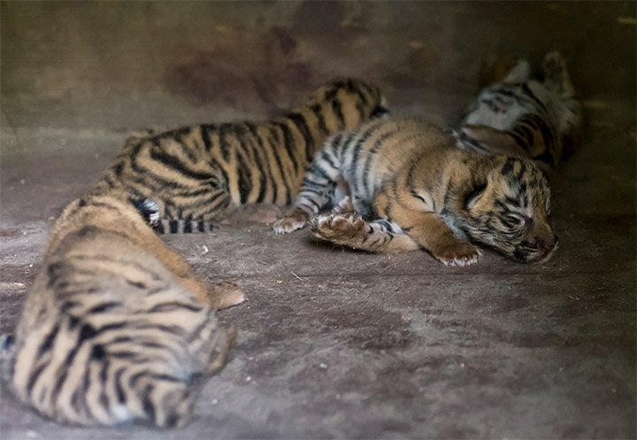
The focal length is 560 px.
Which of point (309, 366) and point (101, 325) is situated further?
point (309, 366)

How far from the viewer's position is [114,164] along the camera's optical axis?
358 centimetres

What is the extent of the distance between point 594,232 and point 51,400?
322 cm

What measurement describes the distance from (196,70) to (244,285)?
9.11 ft

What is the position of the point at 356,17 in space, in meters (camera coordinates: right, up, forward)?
(0.34, 1.81, 4.98)

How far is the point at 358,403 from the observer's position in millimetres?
2111

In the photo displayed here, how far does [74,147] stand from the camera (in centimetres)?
489

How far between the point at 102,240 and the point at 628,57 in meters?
4.93

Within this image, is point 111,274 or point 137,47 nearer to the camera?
point 111,274

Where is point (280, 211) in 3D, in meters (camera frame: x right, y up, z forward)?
(-0.27, 0.06, 4.04)

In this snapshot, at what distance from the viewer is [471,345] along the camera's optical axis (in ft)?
7.97

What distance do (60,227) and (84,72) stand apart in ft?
9.76

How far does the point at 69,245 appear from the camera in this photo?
2225 millimetres

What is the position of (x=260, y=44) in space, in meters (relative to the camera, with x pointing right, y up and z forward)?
(-0.52, 1.57, 5.00)

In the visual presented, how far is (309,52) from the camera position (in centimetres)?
504

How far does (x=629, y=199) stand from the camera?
413 cm

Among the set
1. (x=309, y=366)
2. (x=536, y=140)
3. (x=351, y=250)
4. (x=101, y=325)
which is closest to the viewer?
(x=101, y=325)

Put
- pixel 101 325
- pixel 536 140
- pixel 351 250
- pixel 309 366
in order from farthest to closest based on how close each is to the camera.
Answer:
pixel 536 140 → pixel 351 250 → pixel 309 366 → pixel 101 325

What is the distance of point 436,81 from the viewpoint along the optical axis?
204 inches

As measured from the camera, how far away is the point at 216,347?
7.35ft

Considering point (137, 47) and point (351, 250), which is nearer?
point (351, 250)

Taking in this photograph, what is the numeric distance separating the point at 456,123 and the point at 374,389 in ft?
11.8

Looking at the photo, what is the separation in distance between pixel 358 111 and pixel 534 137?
55.9 inches
